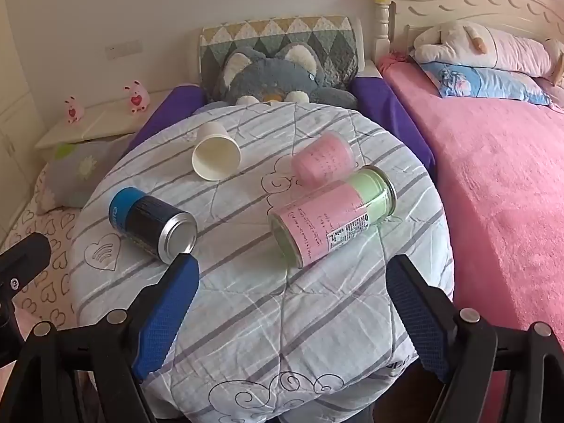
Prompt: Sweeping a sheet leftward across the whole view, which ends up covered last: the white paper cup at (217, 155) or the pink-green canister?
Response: The white paper cup

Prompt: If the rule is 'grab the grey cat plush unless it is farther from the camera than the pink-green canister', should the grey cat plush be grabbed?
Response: No

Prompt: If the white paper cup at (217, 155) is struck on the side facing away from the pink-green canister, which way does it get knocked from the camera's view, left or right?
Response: Right

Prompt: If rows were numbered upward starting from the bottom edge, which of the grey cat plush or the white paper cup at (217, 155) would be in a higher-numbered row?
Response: The grey cat plush

